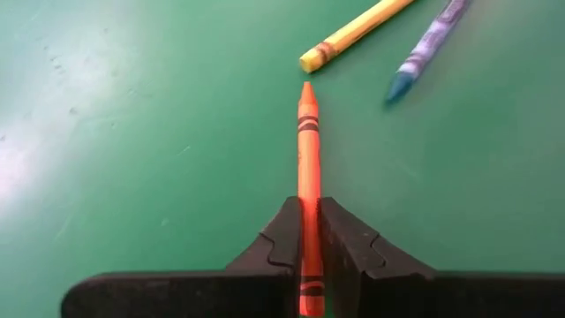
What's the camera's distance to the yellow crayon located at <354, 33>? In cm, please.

12.5 cm

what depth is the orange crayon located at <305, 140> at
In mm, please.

110 mm

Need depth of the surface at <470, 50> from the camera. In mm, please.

122 mm

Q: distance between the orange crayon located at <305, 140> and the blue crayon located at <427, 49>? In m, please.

0.066 m

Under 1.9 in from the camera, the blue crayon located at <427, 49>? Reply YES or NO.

NO

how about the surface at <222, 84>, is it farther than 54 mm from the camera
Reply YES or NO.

YES

